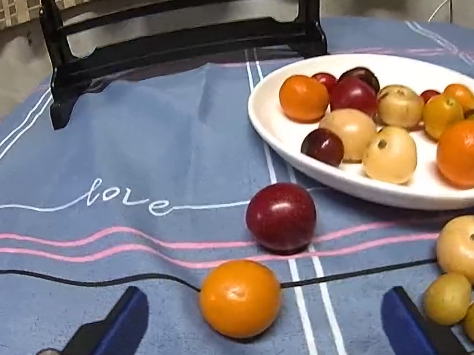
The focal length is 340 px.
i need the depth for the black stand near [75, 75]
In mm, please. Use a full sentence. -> The range from the camera to the black stand near [75, 75] is 394 millimetres.
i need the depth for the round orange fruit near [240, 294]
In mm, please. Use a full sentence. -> The range from the camera to the round orange fruit near [240, 294] is 144 millimetres.
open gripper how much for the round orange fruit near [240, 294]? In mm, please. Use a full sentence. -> For the round orange fruit near [240, 294], the width is 37 millimetres.
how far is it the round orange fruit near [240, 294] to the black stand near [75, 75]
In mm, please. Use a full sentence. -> The distance separating the round orange fruit near [240, 294] and the black stand near [75, 75] is roughly 405 millimetres.
